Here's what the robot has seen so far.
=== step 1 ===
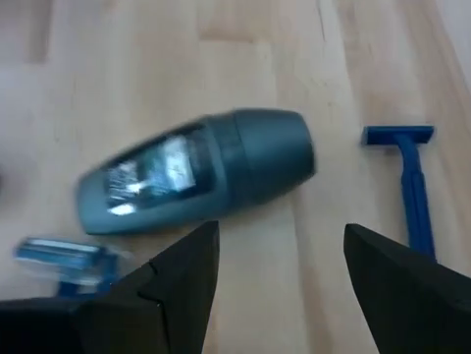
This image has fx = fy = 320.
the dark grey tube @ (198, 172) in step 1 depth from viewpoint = 12.8 cm
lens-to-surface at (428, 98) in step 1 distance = 18.6 cm
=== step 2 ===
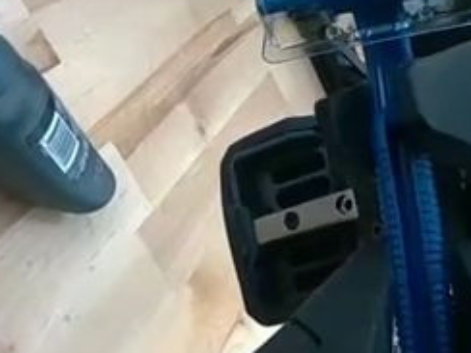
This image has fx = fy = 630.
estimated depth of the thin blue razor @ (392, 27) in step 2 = 9.9 cm
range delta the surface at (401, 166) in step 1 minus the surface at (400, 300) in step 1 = 10.1 cm
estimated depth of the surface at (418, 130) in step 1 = 16.9 cm
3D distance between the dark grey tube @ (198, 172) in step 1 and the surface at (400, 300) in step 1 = 8.4 cm
